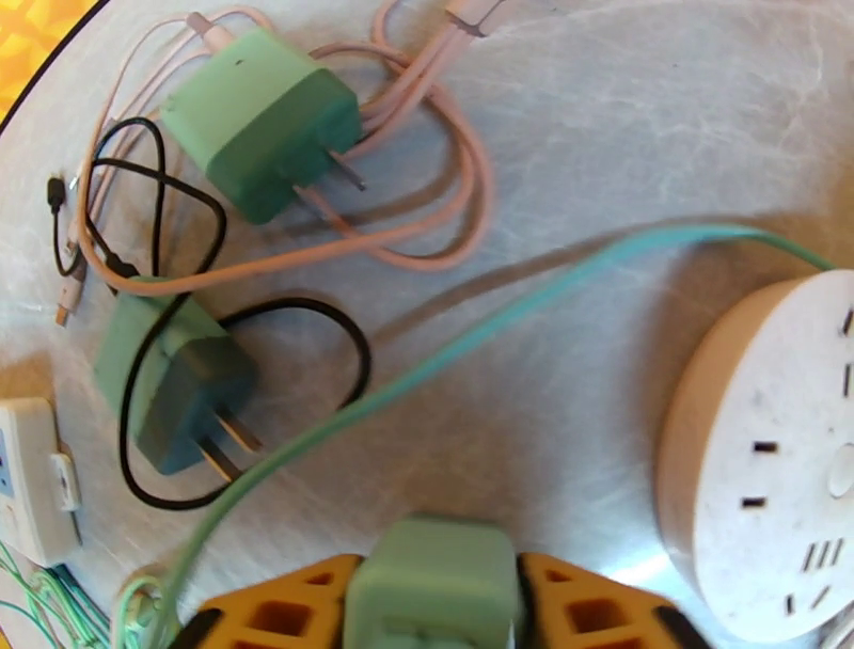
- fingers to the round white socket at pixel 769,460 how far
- Around 0.077 m.
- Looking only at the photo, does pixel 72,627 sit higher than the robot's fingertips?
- No.
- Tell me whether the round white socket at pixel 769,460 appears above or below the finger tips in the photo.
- Above.
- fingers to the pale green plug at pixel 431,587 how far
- Around 0.041 m.
